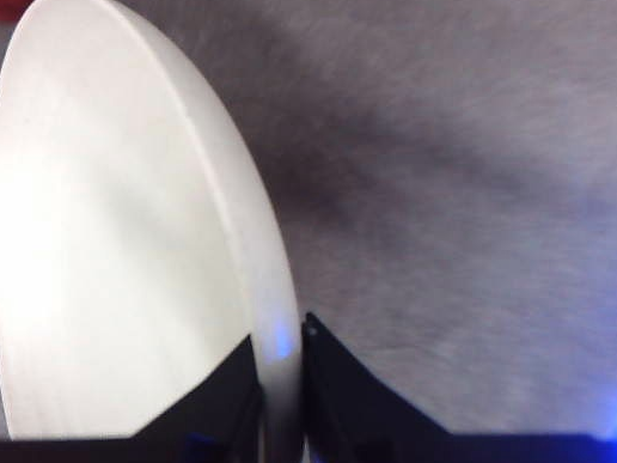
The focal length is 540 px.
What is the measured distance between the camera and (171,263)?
174mm

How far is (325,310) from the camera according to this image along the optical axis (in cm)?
22.4

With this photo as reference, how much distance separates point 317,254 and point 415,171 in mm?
51

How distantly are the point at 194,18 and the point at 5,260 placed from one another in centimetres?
13.3

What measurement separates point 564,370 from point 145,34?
17.6 cm

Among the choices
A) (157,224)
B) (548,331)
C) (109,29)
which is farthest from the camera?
(548,331)

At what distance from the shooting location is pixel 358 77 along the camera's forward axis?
21.0 centimetres

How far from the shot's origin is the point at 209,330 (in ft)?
0.528

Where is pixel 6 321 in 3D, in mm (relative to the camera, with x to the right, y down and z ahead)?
(-131, 39, 234)

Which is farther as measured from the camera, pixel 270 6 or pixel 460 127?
pixel 270 6

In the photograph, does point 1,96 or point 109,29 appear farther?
point 1,96

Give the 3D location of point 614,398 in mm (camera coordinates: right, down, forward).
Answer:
(105, 58, 193)

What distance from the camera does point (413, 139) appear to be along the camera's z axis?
0.205 metres

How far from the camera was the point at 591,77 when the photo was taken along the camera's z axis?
186mm

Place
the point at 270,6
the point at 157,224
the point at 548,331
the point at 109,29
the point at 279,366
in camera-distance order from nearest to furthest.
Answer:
the point at 279,366, the point at 109,29, the point at 157,224, the point at 548,331, the point at 270,6

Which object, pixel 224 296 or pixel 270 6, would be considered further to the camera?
pixel 270 6

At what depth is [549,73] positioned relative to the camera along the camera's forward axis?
19.0cm

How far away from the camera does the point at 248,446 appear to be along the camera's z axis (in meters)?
0.085

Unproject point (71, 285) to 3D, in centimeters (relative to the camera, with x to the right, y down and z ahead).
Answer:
(-9.6, 2.2, 21.8)

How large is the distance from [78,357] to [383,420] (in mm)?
169

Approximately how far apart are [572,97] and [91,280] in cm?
18.7

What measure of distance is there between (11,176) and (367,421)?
19.8cm

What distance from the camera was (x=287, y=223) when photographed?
22.5cm
